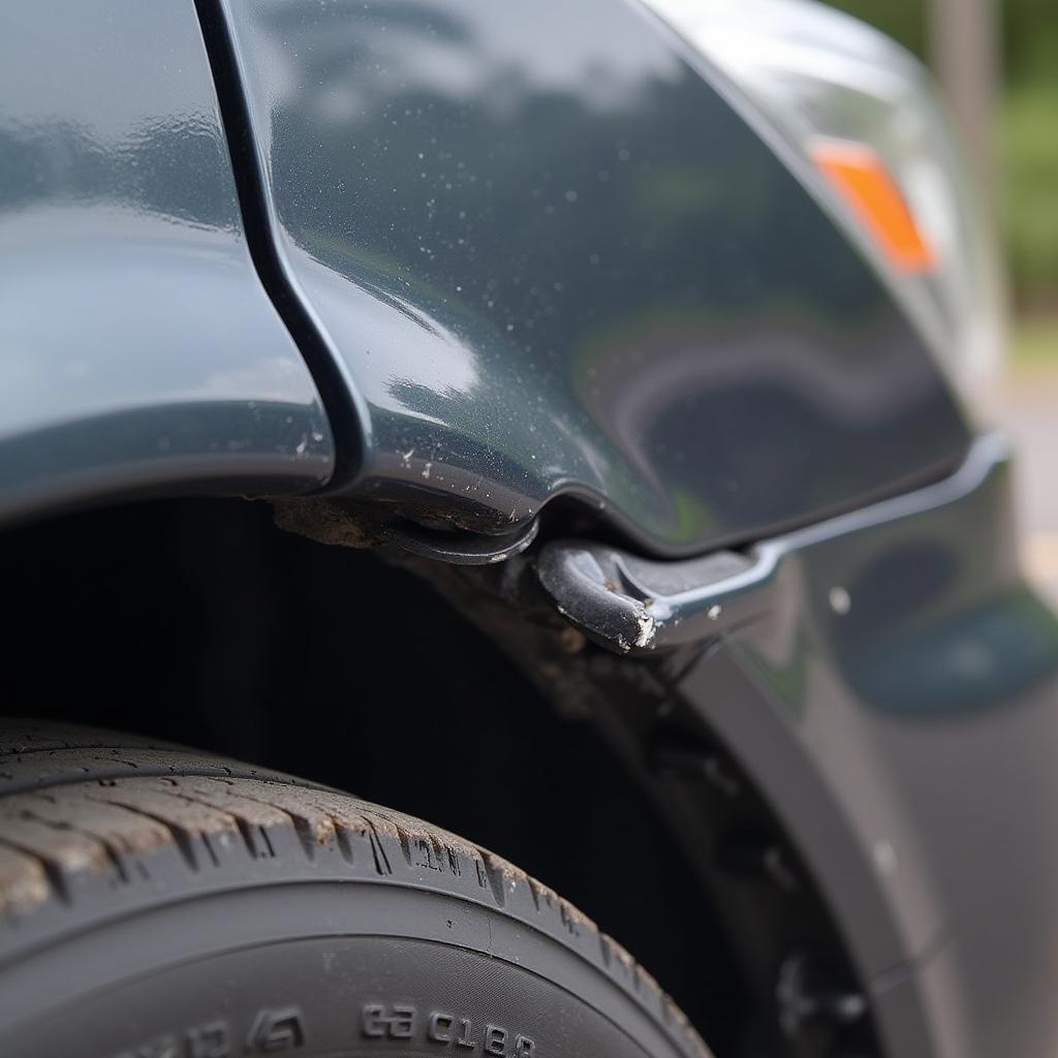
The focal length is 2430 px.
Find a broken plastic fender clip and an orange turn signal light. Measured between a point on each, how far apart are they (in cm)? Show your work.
Broken plastic fender clip: at (655, 592), depth ~ 82.6 cm
Orange turn signal light: at (874, 201), depth ~ 104.4 cm
Gap across the image ~ 19.4 cm
Depth gap = 104.4 - 82.6 = 21.8 cm
Total distance = sqrt(gap across the image**2 + depth gap**2) = sqrt(19.4**2 + 21.8**2) = 29.2 cm
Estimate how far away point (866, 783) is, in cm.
93.6
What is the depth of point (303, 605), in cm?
90.4
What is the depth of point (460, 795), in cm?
95.4
